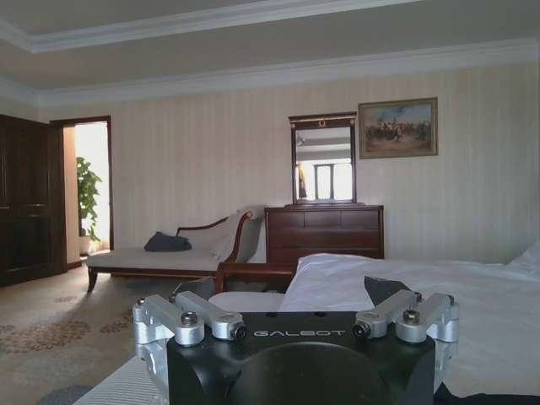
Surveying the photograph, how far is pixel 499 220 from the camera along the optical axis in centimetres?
320.6

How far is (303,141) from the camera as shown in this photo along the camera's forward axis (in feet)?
11.633

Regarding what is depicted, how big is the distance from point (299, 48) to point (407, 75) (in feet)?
3.762

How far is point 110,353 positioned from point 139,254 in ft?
5.081

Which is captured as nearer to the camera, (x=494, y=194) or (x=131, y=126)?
(x=494, y=194)

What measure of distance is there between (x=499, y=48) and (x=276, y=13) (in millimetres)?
2223

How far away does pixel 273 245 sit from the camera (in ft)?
10.605

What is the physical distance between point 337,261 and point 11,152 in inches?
155.52

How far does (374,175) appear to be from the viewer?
3.442 metres

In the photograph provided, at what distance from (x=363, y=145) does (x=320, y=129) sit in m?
0.478

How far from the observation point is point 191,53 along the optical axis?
3269 mm

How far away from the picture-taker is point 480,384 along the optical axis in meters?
0.556

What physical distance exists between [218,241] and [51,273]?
232.7 cm

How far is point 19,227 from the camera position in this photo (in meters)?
3.772

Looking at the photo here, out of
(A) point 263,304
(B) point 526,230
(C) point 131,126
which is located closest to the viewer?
(A) point 263,304

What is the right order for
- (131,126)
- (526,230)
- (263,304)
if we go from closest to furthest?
(263,304) → (526,230) → (131,126)

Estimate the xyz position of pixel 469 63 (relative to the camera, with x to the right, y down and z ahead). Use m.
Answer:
(1.947, -1.403, 3.240)

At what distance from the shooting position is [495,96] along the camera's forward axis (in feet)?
10.489

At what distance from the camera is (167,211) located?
3.915 m

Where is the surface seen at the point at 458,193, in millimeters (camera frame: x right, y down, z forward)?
(1859, -127, 3281)

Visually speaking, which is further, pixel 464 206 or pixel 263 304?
pixel 464 206

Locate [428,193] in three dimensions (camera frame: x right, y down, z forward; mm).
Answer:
(1581, -129, 3338)

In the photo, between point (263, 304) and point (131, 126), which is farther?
point (131, 126)
